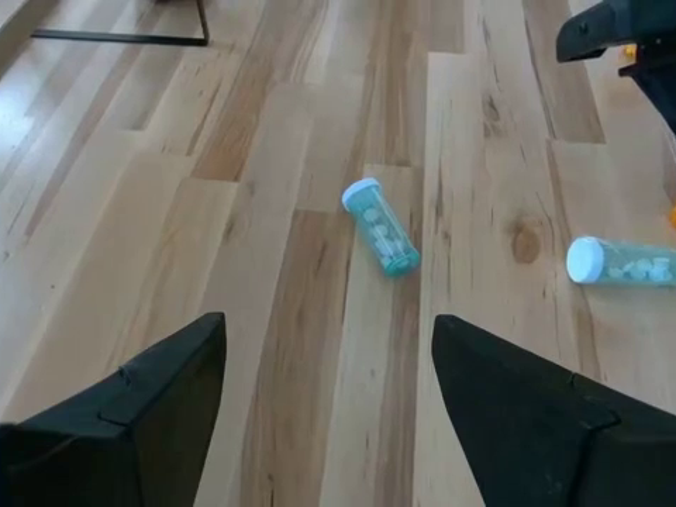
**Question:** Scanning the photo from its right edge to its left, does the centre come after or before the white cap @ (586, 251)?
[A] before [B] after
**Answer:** [B] after

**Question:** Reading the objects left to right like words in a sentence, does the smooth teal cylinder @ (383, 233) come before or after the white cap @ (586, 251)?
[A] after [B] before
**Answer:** [B] before

